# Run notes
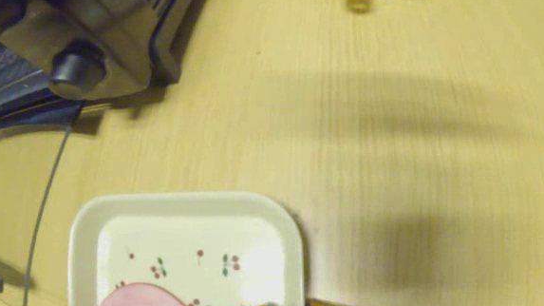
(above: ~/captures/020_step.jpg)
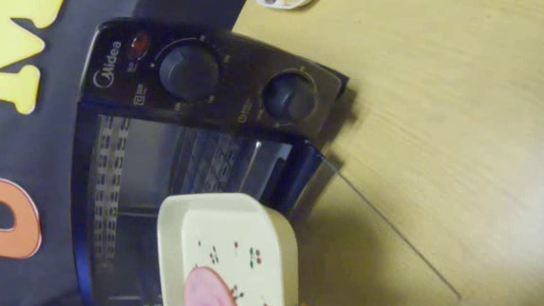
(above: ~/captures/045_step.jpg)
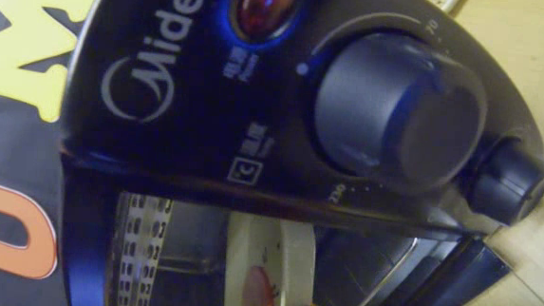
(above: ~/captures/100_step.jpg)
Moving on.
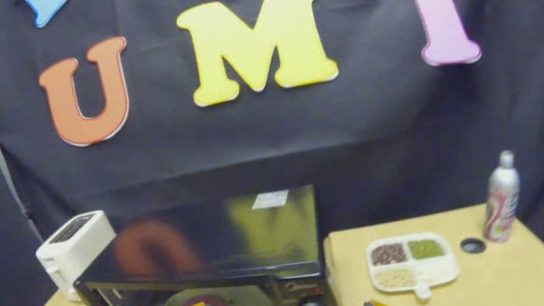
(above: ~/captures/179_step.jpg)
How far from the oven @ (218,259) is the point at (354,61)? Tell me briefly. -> The distance is about 22.1 in.
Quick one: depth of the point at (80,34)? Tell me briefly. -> Depth: 26.1 in.
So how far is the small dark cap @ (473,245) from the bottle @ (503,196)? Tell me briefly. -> 5.2 in or so.
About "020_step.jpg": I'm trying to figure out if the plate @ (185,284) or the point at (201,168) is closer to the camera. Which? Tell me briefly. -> The plate @ (185,284) is closest.
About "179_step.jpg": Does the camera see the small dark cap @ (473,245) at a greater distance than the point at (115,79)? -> no
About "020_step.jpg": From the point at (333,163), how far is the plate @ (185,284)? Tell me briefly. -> approx 4.5 in
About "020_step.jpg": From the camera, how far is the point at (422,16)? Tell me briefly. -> 8.0 in or so.
